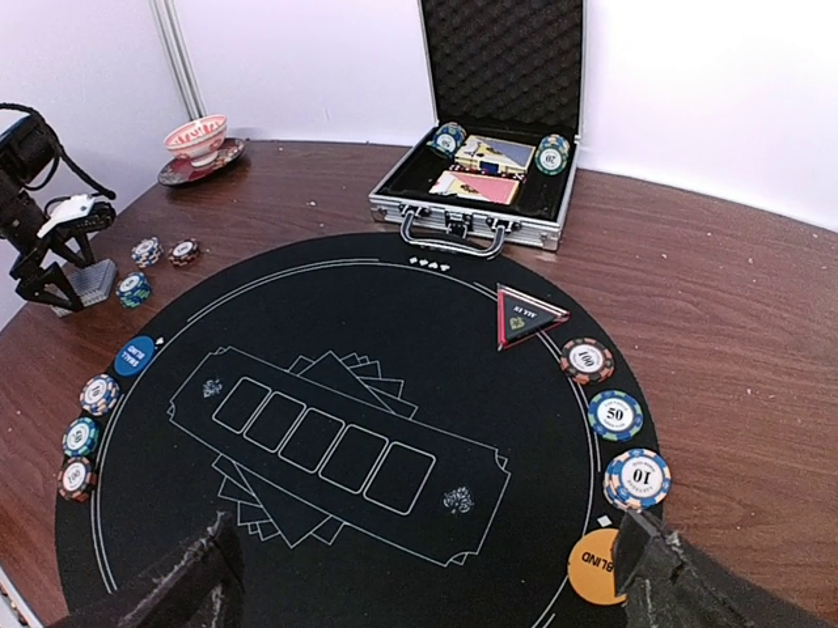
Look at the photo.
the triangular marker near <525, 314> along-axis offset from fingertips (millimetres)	268
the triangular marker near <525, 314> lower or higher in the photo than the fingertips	higher
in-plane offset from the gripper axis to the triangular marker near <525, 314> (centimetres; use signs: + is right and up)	(8.1, -6.2)
